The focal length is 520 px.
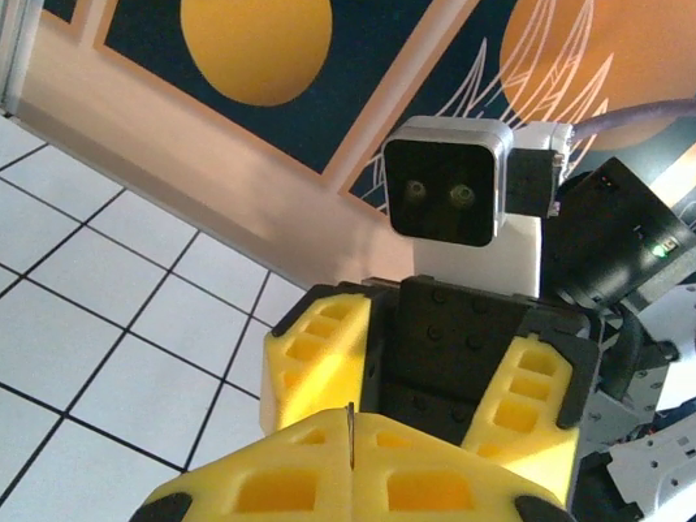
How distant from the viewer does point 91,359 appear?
428mm

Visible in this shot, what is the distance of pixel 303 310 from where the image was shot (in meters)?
0.19

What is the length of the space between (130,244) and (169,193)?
0.16 metres

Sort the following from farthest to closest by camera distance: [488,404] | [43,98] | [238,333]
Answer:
1. [43,98]
2. [238,333]
3. [488,404]

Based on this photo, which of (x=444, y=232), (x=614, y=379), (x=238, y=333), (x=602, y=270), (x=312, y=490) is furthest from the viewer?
(x=238, y=333)

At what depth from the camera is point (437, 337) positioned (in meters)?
0.20

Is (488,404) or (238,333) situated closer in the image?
(488,404)

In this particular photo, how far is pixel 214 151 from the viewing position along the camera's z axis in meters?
0.67

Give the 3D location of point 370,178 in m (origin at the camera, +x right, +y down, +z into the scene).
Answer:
(0.029, -0.107, 0.671)

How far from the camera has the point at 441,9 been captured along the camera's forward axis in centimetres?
55.8

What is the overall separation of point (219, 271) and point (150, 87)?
25.2 cm

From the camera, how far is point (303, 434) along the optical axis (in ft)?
0.27

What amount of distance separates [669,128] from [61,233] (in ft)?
2.24

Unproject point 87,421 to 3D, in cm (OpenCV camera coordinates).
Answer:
(-19.8, 12.2, 39.0)

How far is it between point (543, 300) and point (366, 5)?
1.554 feet

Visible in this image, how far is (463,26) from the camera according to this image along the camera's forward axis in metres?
0.56

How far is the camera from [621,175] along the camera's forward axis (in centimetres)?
24.5

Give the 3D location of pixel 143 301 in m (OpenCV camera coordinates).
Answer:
(-0.201, 0.040, 0.504)

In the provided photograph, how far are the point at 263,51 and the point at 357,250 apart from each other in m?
0.29

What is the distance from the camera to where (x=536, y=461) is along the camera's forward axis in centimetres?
13.1

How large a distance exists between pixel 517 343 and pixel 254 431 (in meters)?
0.36

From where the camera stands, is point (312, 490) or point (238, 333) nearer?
point (312, 490)

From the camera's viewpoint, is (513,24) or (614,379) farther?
(513,24)
